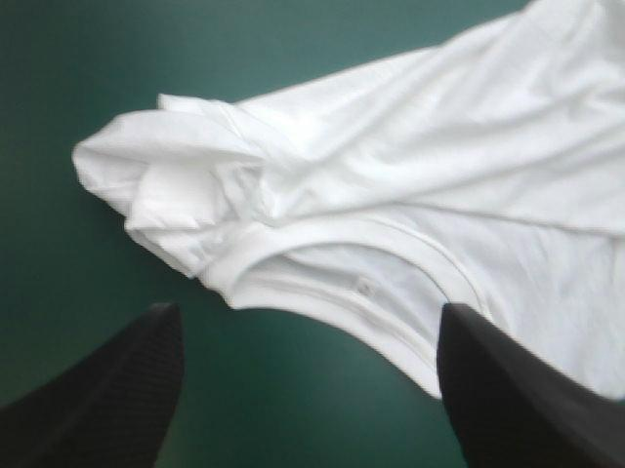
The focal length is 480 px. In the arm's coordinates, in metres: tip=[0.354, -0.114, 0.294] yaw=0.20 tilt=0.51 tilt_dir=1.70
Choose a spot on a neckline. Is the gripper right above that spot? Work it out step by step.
Neckline: pixel (371, 233)
Where the gripper would land: (299, 302)
Gap right in the image ≈ 0.051 m
Gap up in the image ≈ 0.046 m
Image right, in the arm's axes = (cos(yaw), sin(yaw)) = (cos(0.20), sin(0.20)) = (0.980, 0.199)
Image up, in the arm's axes = (-sin(yaw), cos(yaw)) = (-0.199, 0.980)
Move = gap right × image right + gap up × image up = 0.051 × (0.980, 0.199) + 0.046 × (-0.199, 0.980) = (0.041, 0.055) m
Goal = tip + move = (0.354, -0.114) + (0.041, 0.055) = (0.395, -0.059) m
Distance to move = √(0.041² + 0.055²) = 0.069 m
Lined up (within 0.02 m)? 0.069 ≥ 0.02, so no
